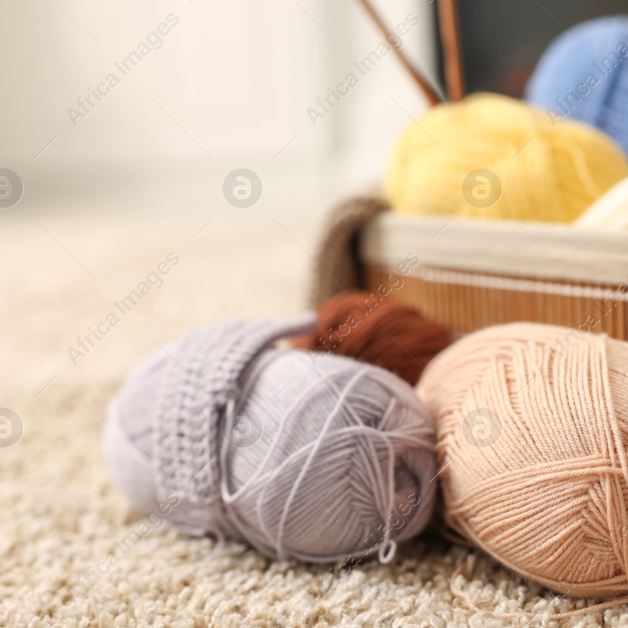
distance from the gray knitted fabric at x=190, y=413 to the ball of wool at x=273, y=444 ... 3.9cm
the brown yarn ball at x=377, y=333 observed depth ... 54.4cm
lens-to-spot at pixel x=378, y=336 distance ... 54.4cm
distance from the spot at pixel x=410, y=290 to the peach yarn ball at x=575, y=460 ... 19.7cm
more remote of the gray knitted fabric at x=190, y=413 and the yellow yarn ball at x=506, y=153 ... the yellow yarn ball
the peach yarn ball at x=575, y=460 depth (from camera) ... 43.6cm
